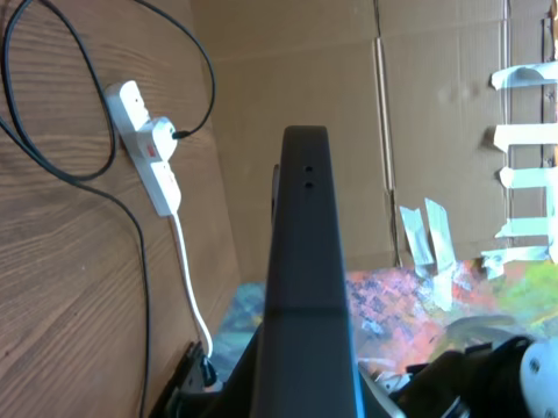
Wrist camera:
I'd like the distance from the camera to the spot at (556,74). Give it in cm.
About 88.0 cm from the camera.
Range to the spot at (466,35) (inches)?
The spot at (466,35) sits about 34.7 in away.
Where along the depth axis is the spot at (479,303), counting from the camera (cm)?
The depth is 104.5 cm.
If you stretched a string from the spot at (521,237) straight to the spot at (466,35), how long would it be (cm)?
Straight line: 55.2 cm.
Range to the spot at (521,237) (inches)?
Maybe 38.9 in.
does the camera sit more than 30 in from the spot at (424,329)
Yes
